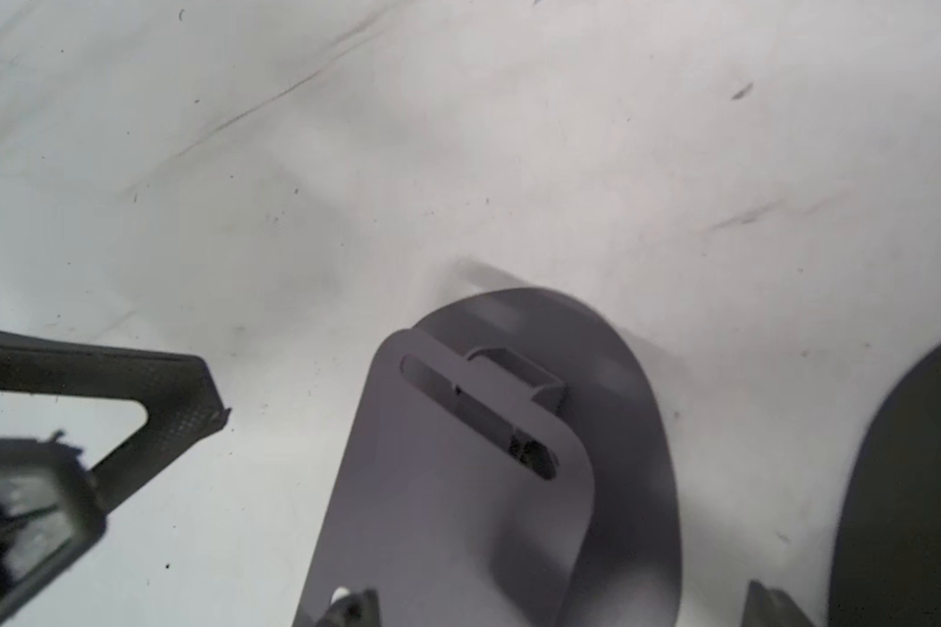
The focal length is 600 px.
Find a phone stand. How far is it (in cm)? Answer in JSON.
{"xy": [463, 538], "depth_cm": 11.2}
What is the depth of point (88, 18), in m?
0.284
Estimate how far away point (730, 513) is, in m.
0.104
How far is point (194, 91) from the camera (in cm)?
22.1
